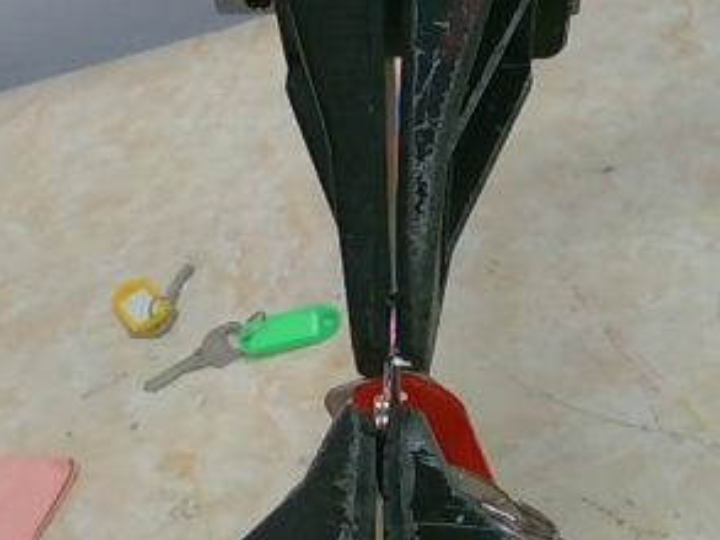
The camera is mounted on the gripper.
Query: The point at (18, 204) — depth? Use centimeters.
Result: Roughly 63.3cm.
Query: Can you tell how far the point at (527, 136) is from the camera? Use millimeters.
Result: Roughly 497mm.
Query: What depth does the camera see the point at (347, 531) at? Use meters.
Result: Roughly 0.097m.
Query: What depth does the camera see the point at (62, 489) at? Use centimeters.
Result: Roughly 41.2cm.
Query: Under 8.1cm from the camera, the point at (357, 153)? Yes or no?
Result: No.
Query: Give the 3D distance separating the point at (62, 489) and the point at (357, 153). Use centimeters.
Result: Roughly 30.7cm.
